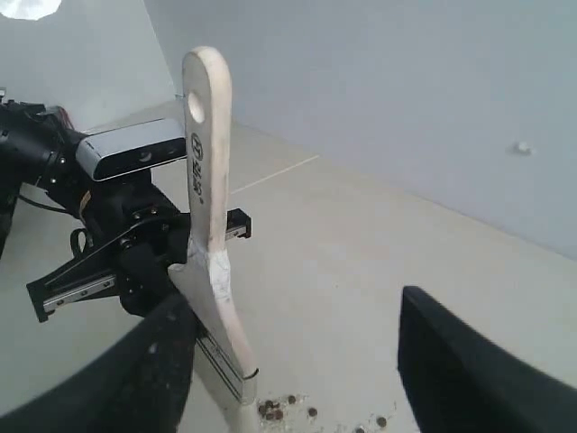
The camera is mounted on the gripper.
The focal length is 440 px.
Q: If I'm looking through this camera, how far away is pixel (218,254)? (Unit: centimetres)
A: 22.1 cm
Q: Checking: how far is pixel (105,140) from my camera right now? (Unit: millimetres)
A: 309 mm
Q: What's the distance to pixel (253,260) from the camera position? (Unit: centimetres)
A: 69.0 cm
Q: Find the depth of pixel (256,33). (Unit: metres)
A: 1.049 m
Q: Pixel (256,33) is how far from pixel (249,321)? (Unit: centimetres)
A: 72.9 cm
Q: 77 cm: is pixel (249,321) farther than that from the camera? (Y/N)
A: N
